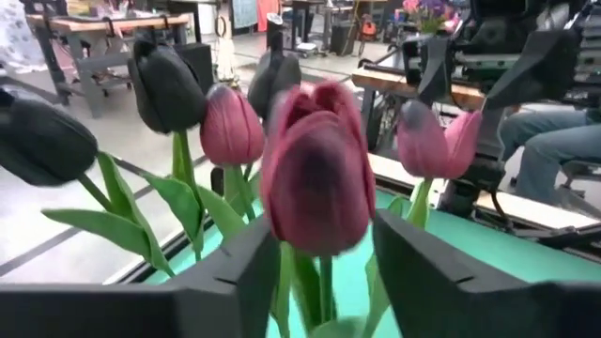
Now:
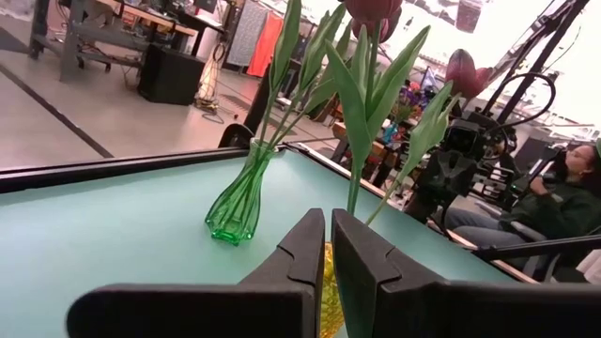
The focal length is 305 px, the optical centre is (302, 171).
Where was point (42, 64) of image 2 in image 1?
[74, 106]
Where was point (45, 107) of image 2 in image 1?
hidden
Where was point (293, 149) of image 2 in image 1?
hidden
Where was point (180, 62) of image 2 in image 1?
[188, 55]
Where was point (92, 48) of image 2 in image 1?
[107, 75]
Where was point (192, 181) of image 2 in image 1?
hidden
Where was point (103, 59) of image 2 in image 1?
[121, 81]
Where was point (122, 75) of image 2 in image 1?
hidden
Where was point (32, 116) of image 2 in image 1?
hidden
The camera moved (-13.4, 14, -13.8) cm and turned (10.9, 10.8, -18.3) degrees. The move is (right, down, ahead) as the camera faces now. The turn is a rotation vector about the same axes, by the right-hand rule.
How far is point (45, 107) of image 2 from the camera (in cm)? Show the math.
Same point in image 1: hidden, so can't triangulate
Depth: about 226.7 cm
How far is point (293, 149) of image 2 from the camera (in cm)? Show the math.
Same point in image 1: hidden, so can't triangulate
Depth: about 82.6 cm
